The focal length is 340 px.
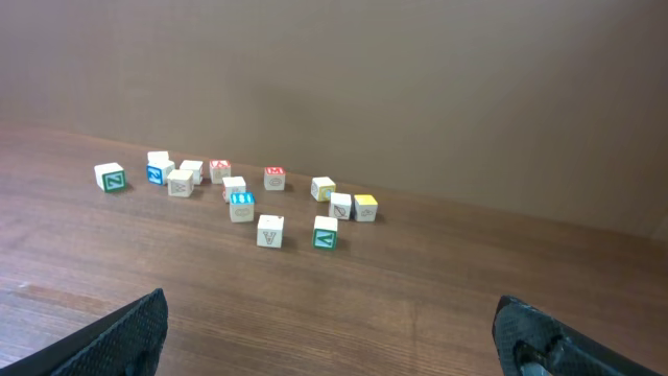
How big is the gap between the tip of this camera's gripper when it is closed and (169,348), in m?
0.256

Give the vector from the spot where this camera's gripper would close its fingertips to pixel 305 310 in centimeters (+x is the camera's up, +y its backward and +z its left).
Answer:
(-9.1, -25.0, 2.6)

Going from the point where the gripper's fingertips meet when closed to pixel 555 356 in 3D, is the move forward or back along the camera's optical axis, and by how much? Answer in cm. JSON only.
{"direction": "back", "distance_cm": 2.5}

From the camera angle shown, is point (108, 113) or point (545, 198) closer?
point (545, 198)

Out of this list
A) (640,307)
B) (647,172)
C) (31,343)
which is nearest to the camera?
(31,343)

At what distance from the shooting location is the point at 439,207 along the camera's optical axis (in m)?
0.608

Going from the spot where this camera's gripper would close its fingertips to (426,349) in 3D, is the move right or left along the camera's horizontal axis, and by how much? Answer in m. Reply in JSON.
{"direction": "right", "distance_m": 0.092}

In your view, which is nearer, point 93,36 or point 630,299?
point 630,299

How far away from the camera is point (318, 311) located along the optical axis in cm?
34.6

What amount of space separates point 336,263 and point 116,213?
30.1 centimetres

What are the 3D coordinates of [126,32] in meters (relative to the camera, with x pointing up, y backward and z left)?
(0.270, -0.587, 0.357)

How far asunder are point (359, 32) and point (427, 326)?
17.19 inches

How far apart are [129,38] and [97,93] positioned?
0.136m

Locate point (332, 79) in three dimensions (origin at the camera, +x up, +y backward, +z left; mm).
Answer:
(182, -574, -3)

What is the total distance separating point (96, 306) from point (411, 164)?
19.73 inches

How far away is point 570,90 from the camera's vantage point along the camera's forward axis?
532 millimetres

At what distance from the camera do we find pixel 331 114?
0.600m

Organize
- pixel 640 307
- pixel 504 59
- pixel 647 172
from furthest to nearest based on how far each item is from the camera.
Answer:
pixel 647 172 > pixel 504 59 > pixel 640 307

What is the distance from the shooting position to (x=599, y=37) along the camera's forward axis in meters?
0.497

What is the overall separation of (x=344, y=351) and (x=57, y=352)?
28.1 centimetres

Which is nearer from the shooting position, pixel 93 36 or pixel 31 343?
pixel 31 343

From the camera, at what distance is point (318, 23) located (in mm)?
540

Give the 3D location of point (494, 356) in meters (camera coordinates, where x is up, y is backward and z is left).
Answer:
(-0.164, -0.326, -0.158)

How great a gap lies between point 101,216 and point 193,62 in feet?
1.004

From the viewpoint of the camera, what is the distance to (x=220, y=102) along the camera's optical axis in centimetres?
61.8

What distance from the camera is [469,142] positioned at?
1.930 ft

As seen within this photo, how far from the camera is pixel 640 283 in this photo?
0.474m
